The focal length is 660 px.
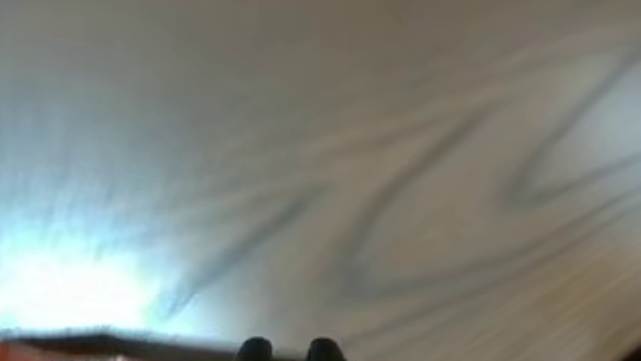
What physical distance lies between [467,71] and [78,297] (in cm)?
14.9

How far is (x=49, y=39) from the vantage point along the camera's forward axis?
0.508 ft

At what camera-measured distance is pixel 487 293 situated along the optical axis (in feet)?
0.980

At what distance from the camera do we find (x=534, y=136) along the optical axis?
0.889 ft

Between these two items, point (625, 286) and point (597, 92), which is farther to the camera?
point (625, 286)

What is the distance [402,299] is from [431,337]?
3.2 cm

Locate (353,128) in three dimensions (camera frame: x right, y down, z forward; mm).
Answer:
(11, -17, 218)

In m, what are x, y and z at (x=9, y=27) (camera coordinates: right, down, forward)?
(-0.073, -0.036, 0.149)

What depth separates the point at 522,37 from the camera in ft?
0.799

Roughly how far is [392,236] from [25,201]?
133 mm

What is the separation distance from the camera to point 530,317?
0.326 metres

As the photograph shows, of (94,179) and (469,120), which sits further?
(469,120)

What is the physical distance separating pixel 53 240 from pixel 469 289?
0.180 metres

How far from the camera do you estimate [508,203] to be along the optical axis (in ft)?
0.917

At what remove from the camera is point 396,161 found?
0.772 ft

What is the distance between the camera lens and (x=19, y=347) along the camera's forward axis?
185mm

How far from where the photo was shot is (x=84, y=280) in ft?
0.617

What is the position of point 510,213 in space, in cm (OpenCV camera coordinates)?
(7.9, 1.4, 28.4)

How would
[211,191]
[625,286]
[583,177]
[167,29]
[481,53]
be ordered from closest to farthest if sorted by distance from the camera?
[167,29]
[211,191]
[481,53]
[583,177]
[625,286]

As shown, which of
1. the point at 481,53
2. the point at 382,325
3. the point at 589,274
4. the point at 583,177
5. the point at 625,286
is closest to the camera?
the point at 481,53

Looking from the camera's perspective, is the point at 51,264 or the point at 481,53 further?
the point at 481,53

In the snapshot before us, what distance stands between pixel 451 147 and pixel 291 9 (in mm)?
90

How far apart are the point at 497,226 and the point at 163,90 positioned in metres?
0.164
